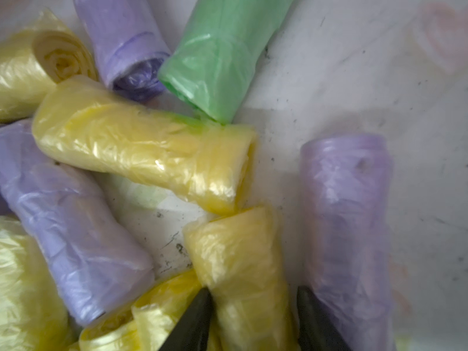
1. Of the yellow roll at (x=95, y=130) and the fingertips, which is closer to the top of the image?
The yellow roll at (x=95, y=130).
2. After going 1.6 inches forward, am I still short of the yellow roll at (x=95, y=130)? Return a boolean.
False
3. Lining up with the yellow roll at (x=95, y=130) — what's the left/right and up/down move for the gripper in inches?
Left: 2.9 inches, then up: 2.7 inches.
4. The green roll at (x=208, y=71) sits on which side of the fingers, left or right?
Left.
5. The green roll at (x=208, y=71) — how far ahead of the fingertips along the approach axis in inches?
1.2 inches.
